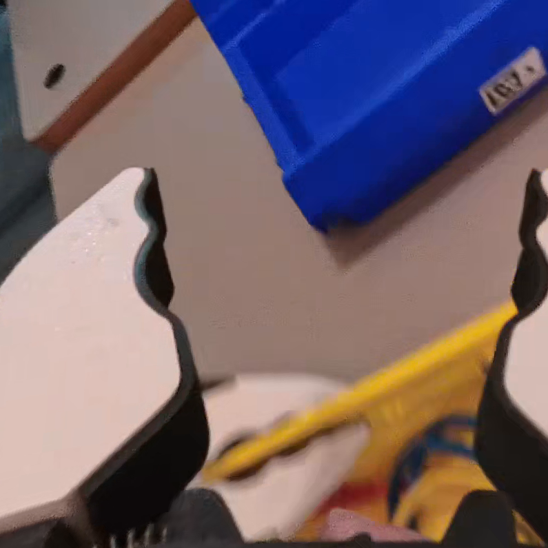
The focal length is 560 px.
> From where this photo was taken, how far away is the surface at 311,418?
Around 23.7 cm
> camera to the surface at 110,108 distance pls
Around 62.5 cm
> Relative to the camera, is the surface at 113,128 farther off than the surface at 10,143?
Nope
> camera to the surface at 472,384 distance pls
Around 24.9 cm
> how far the surface at 110,108 from the surface at 472,384
Around 52.0 cm
> Depth to the surface at 69,397, please.
Around 7.8 cm
> Any idea how far the surface at 69,397 is from the surface at 113,128?
Around 57.7 cm
